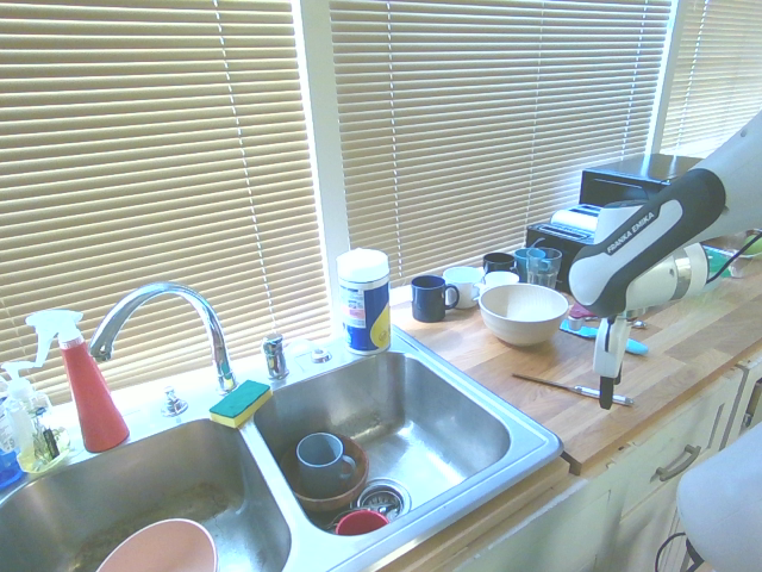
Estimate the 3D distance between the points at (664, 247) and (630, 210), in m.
0.184
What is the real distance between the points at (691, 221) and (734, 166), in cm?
6.0
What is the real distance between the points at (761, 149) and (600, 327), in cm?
35.1
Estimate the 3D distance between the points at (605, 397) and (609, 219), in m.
0.302
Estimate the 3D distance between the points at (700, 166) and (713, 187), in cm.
3.2
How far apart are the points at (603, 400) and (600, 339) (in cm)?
14.7
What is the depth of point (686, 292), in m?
0.624
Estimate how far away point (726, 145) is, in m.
0.463
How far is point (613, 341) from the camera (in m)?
0.704
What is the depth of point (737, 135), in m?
0.457
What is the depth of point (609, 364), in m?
0.715
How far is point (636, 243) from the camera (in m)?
0.544
